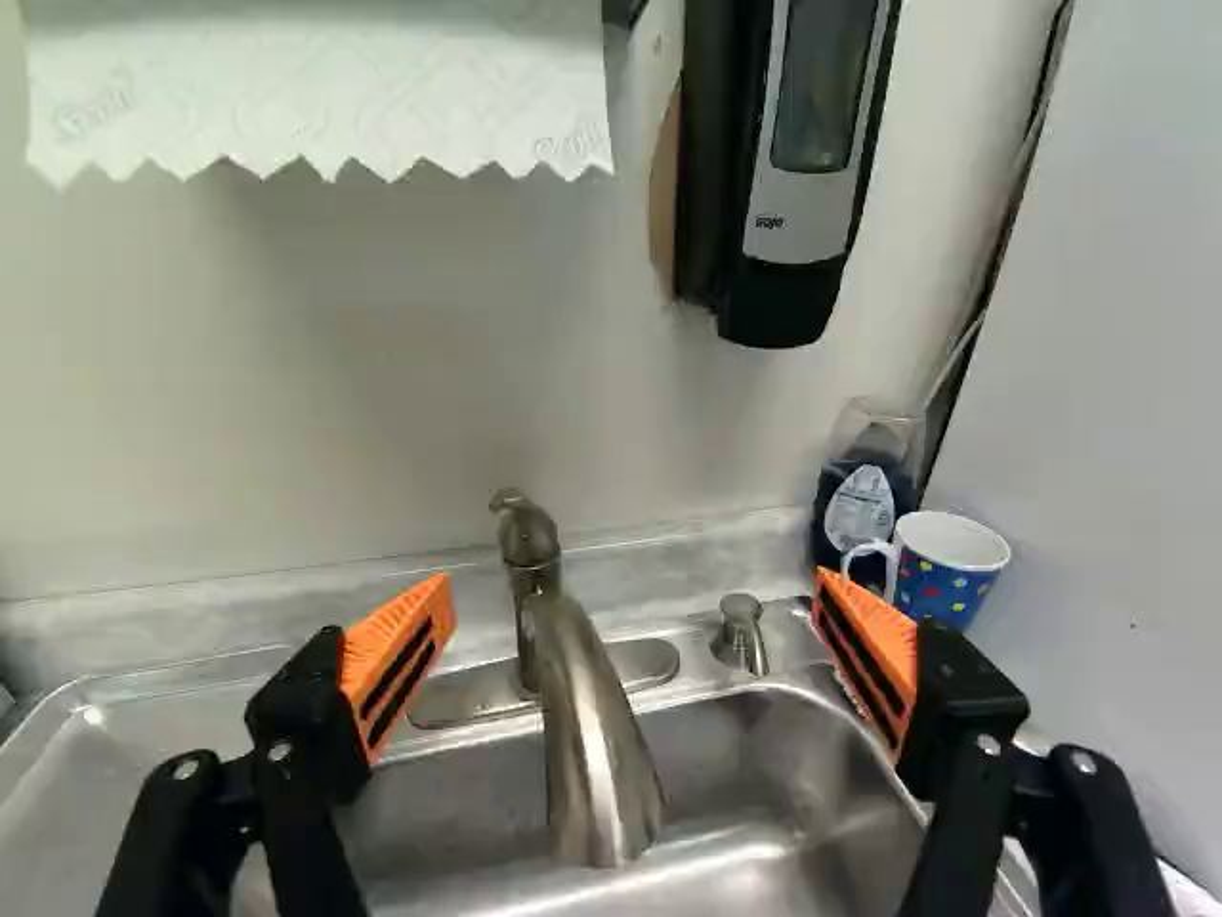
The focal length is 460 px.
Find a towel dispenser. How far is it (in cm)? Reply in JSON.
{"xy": [783, 75], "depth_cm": 26.1}
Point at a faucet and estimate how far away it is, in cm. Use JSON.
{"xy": [604, 791], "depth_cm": 19.0}
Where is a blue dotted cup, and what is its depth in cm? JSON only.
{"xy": [948, 558], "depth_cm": 38.5}
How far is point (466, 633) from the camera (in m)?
0.486
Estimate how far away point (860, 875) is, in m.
0.406
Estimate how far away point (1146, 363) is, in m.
0.294
